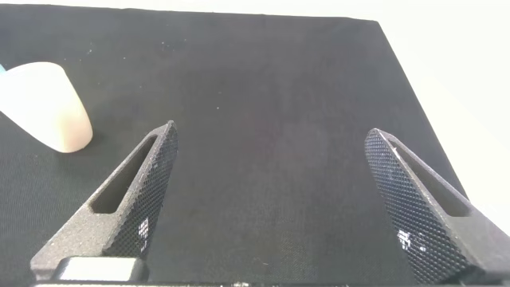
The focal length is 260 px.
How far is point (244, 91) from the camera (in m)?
0.45
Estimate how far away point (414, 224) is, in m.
0.09
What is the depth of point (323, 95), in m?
0.45
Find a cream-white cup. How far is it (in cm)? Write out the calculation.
Pixel: (44, 104)
Opposite edges: (20, 65), (63, 152)
Apparent size = √((63 - 20)² + (152 - 65)²) = 97 px
Real size ≈ 11.3 cm
Distance = focal length × real size / apparent size = 260 × 11.3 / 97 = 30.3 cm
